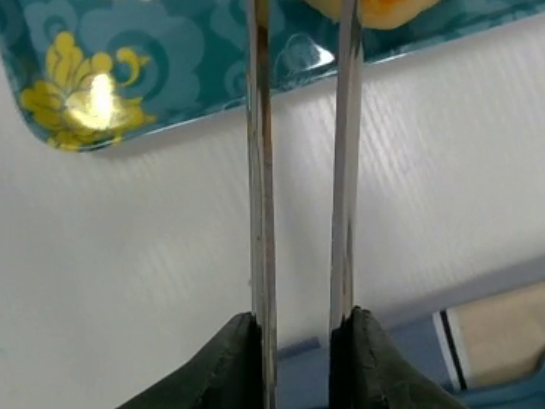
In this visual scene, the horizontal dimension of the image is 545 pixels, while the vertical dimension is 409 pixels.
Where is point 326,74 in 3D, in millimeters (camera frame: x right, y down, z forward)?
(21, -49, 226)

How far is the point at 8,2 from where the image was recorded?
240 mm

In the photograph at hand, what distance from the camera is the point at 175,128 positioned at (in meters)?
0.239

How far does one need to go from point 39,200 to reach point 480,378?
7.47 inches

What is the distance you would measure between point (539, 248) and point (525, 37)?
0.265 feet

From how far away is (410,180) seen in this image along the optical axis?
226 millimetres

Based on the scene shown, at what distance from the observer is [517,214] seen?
220 mm

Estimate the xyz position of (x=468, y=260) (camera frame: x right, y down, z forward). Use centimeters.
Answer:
(7.7, 2.2, 22.3)

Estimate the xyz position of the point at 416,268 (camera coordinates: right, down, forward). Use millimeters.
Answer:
(57, 25, 226)

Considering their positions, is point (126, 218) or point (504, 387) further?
point (126, 218)

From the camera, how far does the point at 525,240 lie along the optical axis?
0.721 feet

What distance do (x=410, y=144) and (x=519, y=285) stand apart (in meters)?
0.069

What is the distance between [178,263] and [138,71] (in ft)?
0.252

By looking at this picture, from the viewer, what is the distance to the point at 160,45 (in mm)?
237

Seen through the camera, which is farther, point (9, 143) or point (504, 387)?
point (9, 143)

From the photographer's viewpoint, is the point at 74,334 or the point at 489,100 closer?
the point at 489,100

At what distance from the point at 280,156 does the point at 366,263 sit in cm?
5.4

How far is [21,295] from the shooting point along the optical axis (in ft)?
0.818

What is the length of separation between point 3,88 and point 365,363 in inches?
8.14

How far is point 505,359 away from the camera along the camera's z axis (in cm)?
21.2

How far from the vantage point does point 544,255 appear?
21.8cm
